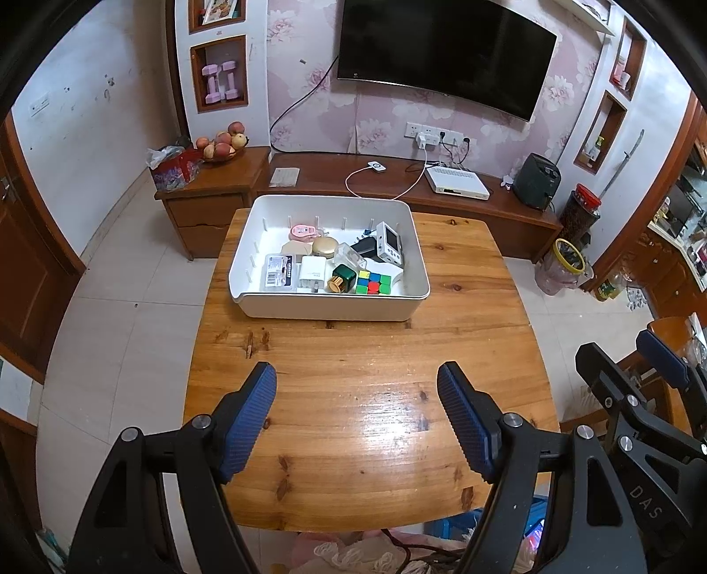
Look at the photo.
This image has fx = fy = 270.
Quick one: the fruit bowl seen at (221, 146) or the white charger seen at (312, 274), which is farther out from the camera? the fruit bowl
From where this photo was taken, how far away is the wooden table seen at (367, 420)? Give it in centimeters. approximately 36.4 centimeters
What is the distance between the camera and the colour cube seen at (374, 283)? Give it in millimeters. approximately 431 millimeters
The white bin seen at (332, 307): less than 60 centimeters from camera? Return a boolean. true
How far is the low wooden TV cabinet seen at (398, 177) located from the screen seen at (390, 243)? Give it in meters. approximately 0.912 meters
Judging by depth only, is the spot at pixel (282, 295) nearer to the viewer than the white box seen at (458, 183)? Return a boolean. true
